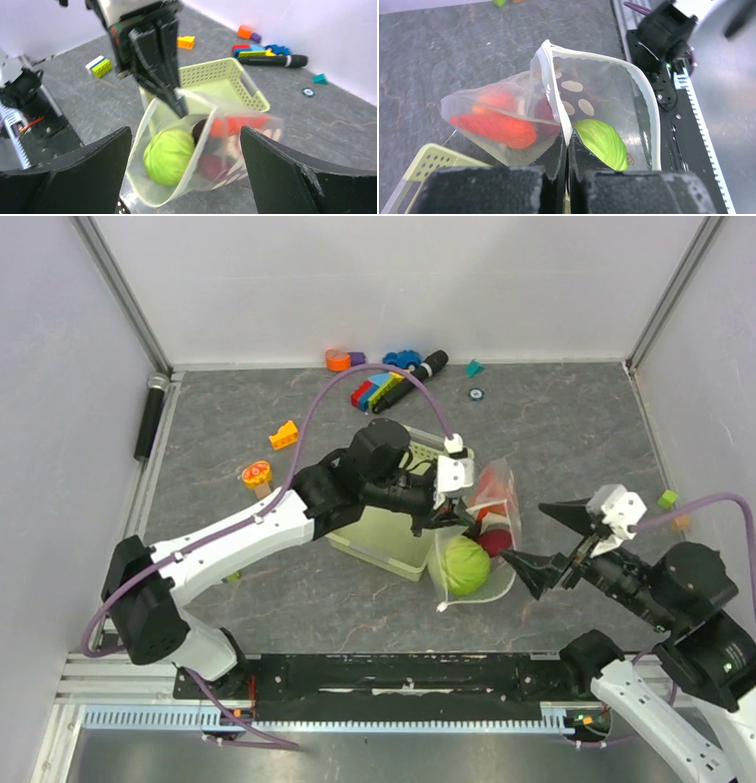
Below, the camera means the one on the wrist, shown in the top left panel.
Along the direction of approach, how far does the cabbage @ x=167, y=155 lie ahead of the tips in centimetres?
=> approx. 4.9 centimetres
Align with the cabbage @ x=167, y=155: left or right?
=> left
